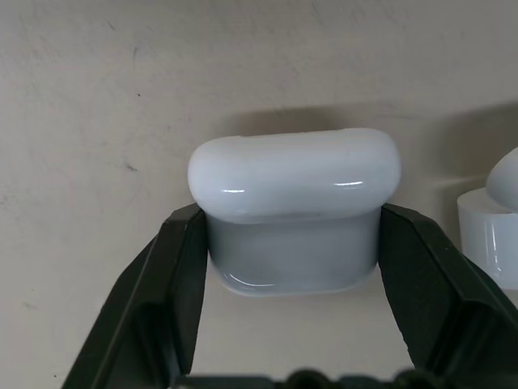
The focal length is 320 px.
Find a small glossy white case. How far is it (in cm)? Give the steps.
Location: (295, 212)
Opposite edges: (207, 219), (380, 207)
Size in the image = √((380 − 207)² + (219 − 207)²) = 173 px
Real size ≈ 4.5 cm
Distance from the camera = focal length × real size ÷ size in the image = 320 × 4.5 ÷ 173 = 8.3 cm
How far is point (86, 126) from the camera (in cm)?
9.9
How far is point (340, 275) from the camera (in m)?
0.090
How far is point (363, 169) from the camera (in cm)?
7.5
